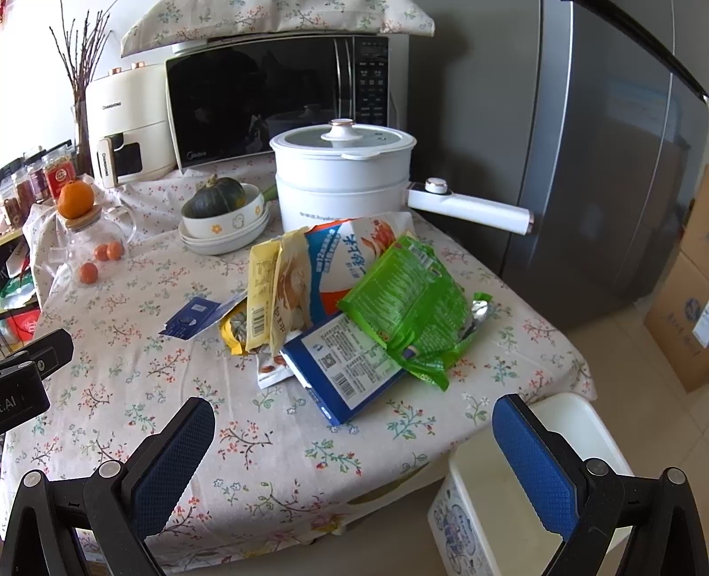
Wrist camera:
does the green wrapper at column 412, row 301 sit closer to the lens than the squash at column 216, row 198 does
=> Yep.
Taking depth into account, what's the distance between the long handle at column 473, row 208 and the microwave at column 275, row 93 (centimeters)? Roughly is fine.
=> Roughly 44 cm.
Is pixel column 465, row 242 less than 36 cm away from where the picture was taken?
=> Nope.
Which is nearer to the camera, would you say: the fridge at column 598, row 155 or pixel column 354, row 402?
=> pixel column 354, row 402
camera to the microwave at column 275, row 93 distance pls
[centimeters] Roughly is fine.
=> It's 53 cm away.
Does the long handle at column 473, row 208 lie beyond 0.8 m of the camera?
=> Nope.
